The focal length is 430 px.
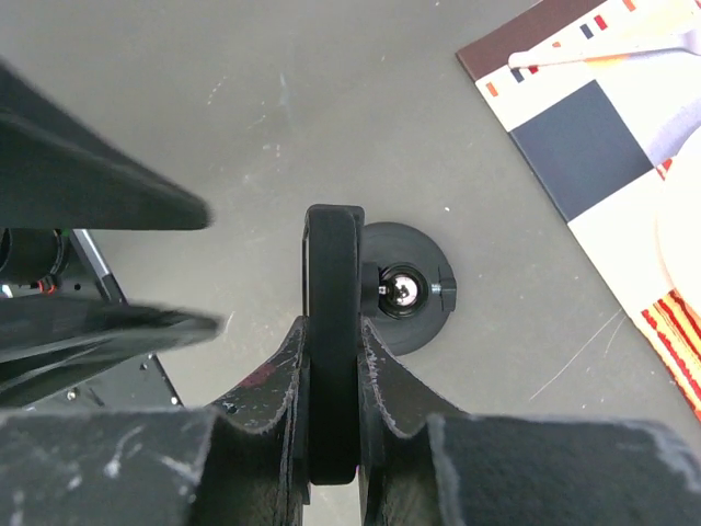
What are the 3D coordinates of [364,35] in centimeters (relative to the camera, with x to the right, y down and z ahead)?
(1.2, -20.4, 37.6)

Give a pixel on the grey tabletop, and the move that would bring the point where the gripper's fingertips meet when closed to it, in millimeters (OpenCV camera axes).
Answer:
[220, 89], offset (-112, -178, 233)

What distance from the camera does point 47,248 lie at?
0.356 meters

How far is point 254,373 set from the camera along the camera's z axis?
0.095 meters

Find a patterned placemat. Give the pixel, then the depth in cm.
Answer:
[570,144], 36.2 cm

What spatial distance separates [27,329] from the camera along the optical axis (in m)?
0.095

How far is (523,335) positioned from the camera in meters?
0.360

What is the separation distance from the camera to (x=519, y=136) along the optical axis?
364 millimetres

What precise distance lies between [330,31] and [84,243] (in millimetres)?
290

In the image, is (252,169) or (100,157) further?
(252,169)

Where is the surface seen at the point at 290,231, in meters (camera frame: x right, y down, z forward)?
(-0.052, -0.030, 0.374)

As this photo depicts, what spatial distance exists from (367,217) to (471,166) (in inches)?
3.91

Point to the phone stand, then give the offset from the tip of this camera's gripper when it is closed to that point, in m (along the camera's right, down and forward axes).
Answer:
[408,294], offset (0.050, 0.002, 0.198)

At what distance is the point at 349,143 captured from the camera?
1.226 feet

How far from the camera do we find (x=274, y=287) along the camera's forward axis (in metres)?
0.373

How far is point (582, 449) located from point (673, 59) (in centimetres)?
45.7

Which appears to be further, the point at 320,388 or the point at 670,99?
the point at 670,99

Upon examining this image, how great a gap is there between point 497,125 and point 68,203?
334 millimetres

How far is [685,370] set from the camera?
0.341m

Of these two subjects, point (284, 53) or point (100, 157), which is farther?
point (284, 53)
